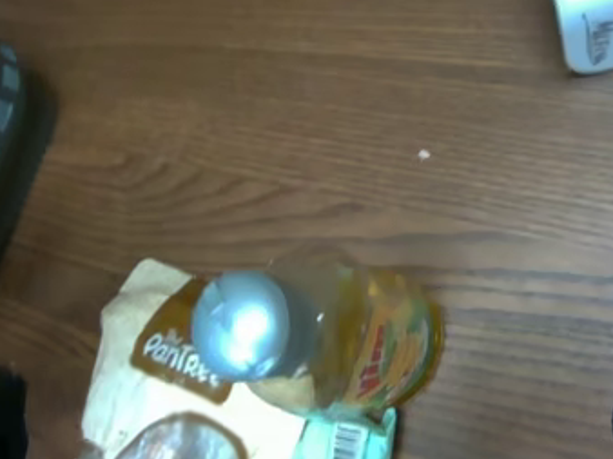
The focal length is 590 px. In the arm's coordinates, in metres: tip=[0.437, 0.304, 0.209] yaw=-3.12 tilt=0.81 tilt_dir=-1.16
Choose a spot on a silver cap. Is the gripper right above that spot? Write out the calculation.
Silver cap: pixel (240, 322)
Going straight down, the gripper lands at: (495, 381)
Error right in the image ~ -0.046 m
Error up in the image ~ 0.016 m
Image right, in the arm's axes = (cos(yaw), sin(yaw)) = (cos(-3.12), sin(-3.12)) = (-1.000, -0.022)
Image up, in the arm's axes = (-sin(yaw), cos(yaw)) = (0.022, -1.000)
Move = error right * image right + error up * image up = -0.046 * (-1.000, -0.022) + 0.016 * (0.022, -1.000) = (0.046, -0.015) m
Goal = tip + move = (0.437, 0.304) + (0.046, -0.015) = (0.483, 0.289) m
Distance to move = sqrt(0.046**2 + (-0.015)**2) = 0.048 m
Lined up (within 0.02 m)? 0.048 >= 0.02, so no
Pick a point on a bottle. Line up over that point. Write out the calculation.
Bottle: pixel (316, 329)
Going straight down, the gripper lands at: (495, 381)
Error right in the image ~ -0.035 m
Error up in the image ~ 0.016 m
Image right, in the arm's axes = (cos(yaw), sin(yaw)) = (cos(-3.12), sin(-3.12)) = (-1.000, -0.022)
Image up, in the arm's axes = (-sin(yaw), cos(yaw)) = (0.022, -1.000)
Move = error right * image right + error up * image up = -0.035 * (-1.000, -0.022) + 0.016 * (0.022, -1.000) = (0.035, -0.015) m
Goal = tip + move = (0.437, 0.304) + (0.035, -0.015) = (0.472, 0.289) m
Distance to move = sqrt(0.035**2 + (-0.015)**2) = 0.038 m
Lined up already (within 0.02 m)? 0.038 >= 0.02, so no
